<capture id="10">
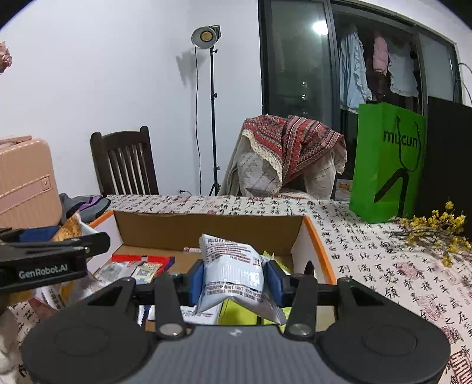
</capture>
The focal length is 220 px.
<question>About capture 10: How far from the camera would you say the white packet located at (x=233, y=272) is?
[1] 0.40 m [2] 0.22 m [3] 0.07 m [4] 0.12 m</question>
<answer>4</answer>
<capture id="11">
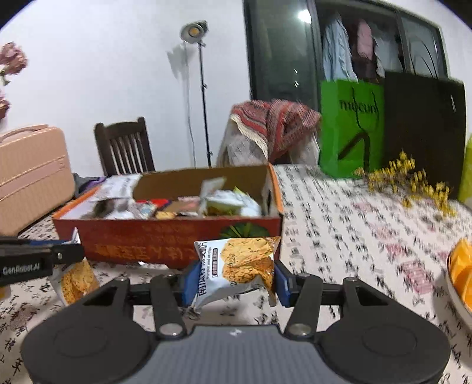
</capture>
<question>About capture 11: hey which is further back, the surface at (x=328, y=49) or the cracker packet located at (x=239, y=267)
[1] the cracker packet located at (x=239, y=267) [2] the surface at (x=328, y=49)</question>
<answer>2</answer>
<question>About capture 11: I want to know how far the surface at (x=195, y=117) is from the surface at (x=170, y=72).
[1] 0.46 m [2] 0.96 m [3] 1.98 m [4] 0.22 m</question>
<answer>1</answer>
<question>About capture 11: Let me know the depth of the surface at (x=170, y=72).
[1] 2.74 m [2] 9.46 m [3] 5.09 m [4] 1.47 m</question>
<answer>4</answer>
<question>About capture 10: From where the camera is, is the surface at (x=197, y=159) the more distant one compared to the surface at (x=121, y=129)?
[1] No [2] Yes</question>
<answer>2</answer>
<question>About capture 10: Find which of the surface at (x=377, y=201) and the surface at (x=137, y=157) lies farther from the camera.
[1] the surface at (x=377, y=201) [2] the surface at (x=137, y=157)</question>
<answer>2</answer>
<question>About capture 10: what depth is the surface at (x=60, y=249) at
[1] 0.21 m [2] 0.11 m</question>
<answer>2</answer>
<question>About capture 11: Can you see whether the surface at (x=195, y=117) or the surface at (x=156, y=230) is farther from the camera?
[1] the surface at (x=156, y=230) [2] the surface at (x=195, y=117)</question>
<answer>2</answer>
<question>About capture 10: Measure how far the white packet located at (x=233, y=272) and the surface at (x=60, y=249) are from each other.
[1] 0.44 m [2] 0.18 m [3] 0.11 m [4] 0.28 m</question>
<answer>3</answer>
